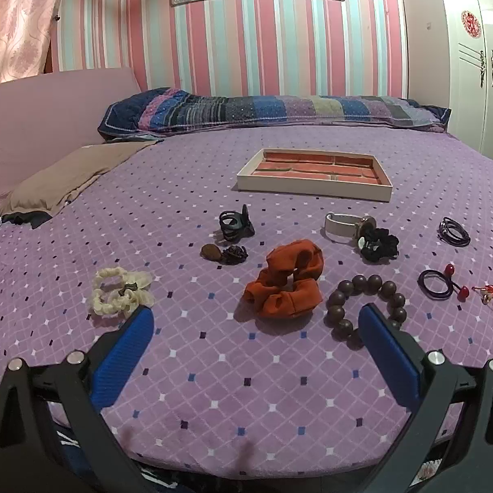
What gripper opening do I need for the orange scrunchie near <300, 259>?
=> 0.097 m
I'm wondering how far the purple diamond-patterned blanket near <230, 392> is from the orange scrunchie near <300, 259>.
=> 0.151 m
